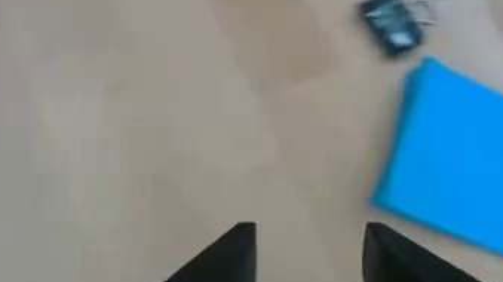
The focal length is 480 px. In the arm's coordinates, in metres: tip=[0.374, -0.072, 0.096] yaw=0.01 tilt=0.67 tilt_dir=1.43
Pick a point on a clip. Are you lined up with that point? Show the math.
Clip: pixel (390, 21)
Where the gripper would land, going straight down: (263, 279)
Gap right in the picture ≈ 0.065 m
Gap up in the picture ≈ 0.127 m
Picture right, in the arm's axes = (cos(yaw), sin(yaw)) = (cos(0.01), sin(0.01)) = (1.000, 0.010)
Picture up, in the arm's axes = (-sin(yaw), cos(yaw)) = (-0.010, 1.000)
Move = gap right × picture right + gap up × picture up = 0.065 × (1.000, 0.010) + 0.127 × (-0.010, 1.000) = (0.064, 0.128) m
Target = tip + move = (0.374, -0.072) + (0.064, 0.128) = (0.438, 0.056) m
Length of the move = √(0.064² + 0.128²) = 0.143 m
Lined up (within 0.02 m)? 0.143 ≥ 0.02, so no
